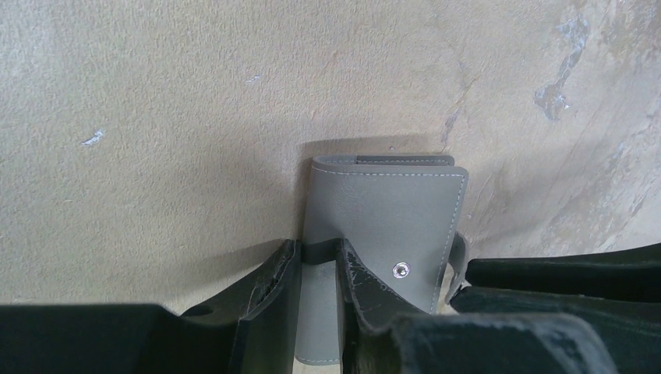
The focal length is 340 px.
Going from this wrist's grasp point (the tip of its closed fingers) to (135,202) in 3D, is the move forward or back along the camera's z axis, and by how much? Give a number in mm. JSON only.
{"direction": "back", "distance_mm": 31}

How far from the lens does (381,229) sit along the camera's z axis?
0.492ft

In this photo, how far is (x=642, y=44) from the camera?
226 millimetres

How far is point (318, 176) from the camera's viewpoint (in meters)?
0.138

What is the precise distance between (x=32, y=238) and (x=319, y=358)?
0.128m

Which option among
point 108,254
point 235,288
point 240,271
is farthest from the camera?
point 240,271

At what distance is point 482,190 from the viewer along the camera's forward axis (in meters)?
0.202

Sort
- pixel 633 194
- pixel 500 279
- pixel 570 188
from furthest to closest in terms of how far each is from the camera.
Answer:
1. pixel 633 194
2. pixel 570 188
3. pixel 500 279

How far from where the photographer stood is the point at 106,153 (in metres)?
0.108

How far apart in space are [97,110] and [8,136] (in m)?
0.024

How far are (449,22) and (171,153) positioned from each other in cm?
13.0

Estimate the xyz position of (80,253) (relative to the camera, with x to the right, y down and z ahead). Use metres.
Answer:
(-0.088, 0.022, 0.115)

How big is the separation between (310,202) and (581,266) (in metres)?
0.126

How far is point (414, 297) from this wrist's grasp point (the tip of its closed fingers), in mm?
59

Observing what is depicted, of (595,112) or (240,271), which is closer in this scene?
(240,271)

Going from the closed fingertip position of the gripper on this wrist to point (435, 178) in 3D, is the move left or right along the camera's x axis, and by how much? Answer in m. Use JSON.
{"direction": "right", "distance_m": 0.051}

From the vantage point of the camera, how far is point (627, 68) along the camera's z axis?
0.746 ft

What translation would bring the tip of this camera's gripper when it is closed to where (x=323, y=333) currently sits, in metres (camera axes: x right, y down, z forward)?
(0.002, 0.045, 0.015)

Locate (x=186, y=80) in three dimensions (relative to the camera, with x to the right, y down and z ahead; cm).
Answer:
(-5.0, -3.7, 11.1)

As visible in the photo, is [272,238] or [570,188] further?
[570,188]

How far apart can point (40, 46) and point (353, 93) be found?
10.2 centimetres

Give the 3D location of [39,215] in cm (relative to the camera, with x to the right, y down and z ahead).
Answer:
(-9.5, 0.8, 10.6)

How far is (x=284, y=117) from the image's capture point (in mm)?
131

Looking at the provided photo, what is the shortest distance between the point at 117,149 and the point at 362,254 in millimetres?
104

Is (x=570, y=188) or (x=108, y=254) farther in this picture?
(x=570, y=188)

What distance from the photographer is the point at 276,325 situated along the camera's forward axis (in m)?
0.080

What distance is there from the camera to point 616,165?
0.268 m
